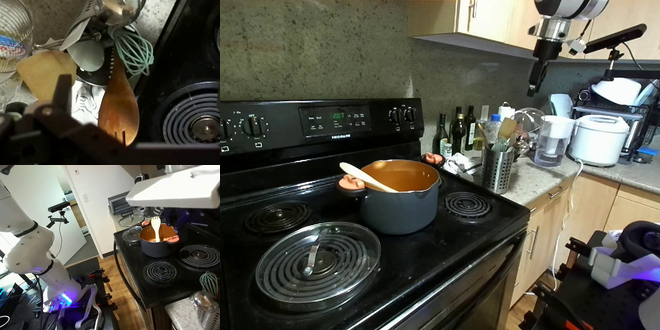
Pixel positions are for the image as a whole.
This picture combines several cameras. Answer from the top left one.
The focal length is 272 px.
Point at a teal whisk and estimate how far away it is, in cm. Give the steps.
Location: (134, 48)
Edge pixels: (120, 57), (149, 42)
Span in pixels = √((149 - 120)² + (57 - 42)²) = 33 px
Physical span ≈ 4.6 cm
Depth = focal length × physical span / span in pixels = 272 × 4.6 / 33 = 37.9 cm
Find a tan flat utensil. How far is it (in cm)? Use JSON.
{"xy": [47, 72], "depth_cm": 32.9}
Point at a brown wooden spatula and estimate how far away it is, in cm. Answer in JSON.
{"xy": [119, 101], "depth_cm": 38.0}
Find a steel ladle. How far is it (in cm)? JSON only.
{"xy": [119, 1], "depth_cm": 31.9}
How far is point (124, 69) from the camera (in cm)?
41.4
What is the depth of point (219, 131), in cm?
59.1
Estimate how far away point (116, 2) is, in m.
0.320
